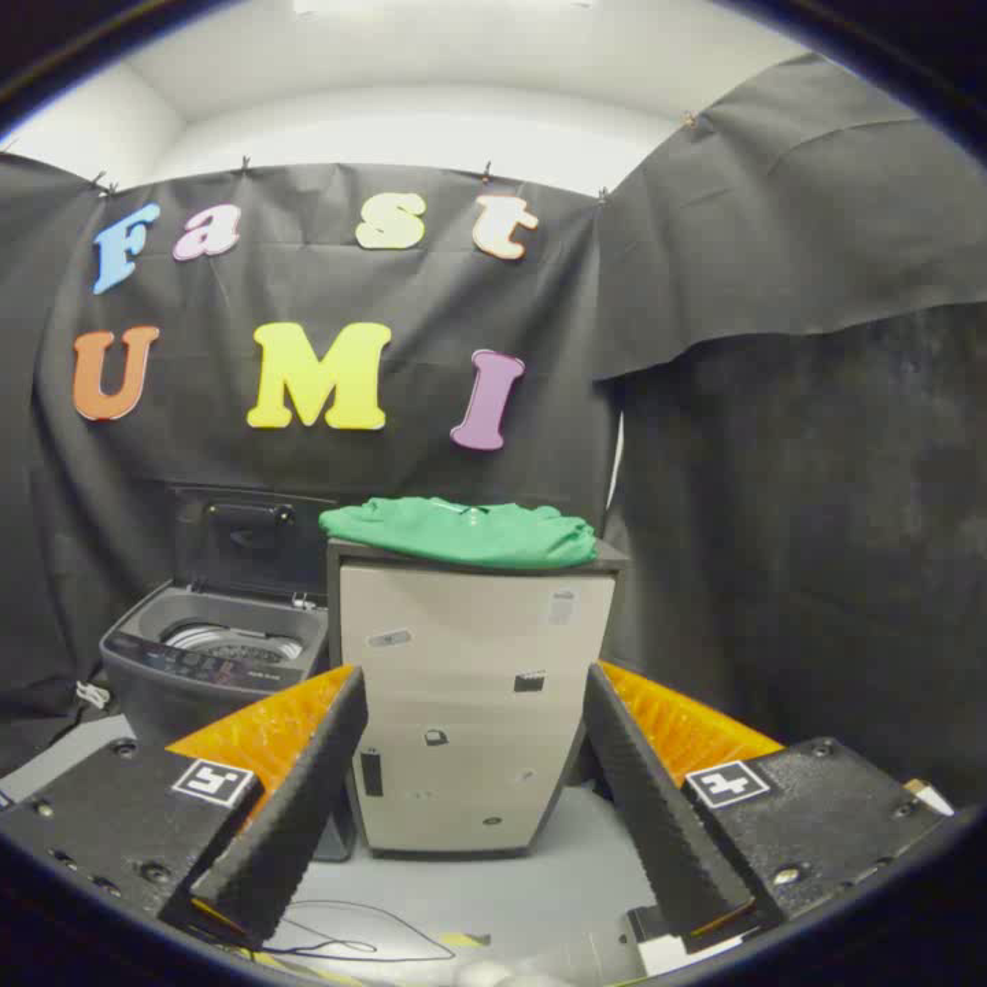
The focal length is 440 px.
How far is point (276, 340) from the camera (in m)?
1.007
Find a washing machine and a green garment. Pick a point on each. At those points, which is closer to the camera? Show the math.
Washing machine: at (213, 646), depth ≈ 70.1 cm
Green garment: at (499, 536), depth ≈ 56.7 cm
Compare the depths: 56.7 < 70.1
Closer to the camera: green garment
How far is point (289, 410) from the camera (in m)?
1.049
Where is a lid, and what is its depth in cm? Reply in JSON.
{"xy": [218, 532], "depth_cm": 79.9}
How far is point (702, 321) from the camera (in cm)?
67.2
